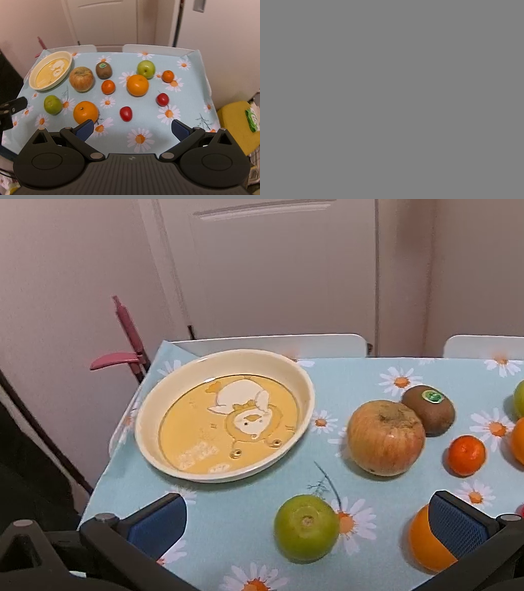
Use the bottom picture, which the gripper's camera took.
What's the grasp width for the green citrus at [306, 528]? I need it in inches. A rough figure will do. I'd say 2 in.
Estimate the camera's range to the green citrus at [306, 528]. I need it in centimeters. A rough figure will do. Around 28 cm.
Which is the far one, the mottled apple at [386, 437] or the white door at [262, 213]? That would be the white door.
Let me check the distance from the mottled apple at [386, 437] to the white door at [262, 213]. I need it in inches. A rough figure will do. About 44 in apart.
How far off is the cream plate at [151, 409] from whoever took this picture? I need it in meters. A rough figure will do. Looks like 0.42 m.
